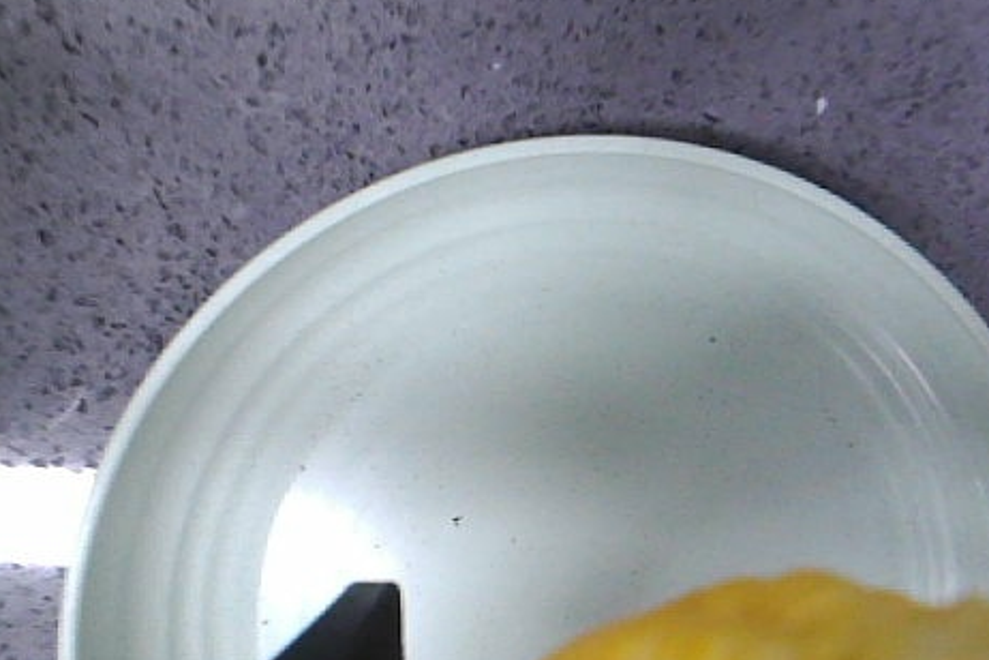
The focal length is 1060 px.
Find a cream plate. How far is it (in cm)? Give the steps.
Location: (555, 382)
Opposite edges: (79, 559), (979, 319)
Size in pixels = √((979 - 79)² + (559 - 319)²) = 931 px
Actual size ≈ 17.8 cm
Distance from the camera = focal length · actual size / size in pixels = 1060 · 17.8 / 931 = 20.3 cm
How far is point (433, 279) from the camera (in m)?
0.210
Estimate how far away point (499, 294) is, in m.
0.215
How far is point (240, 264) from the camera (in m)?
0.220
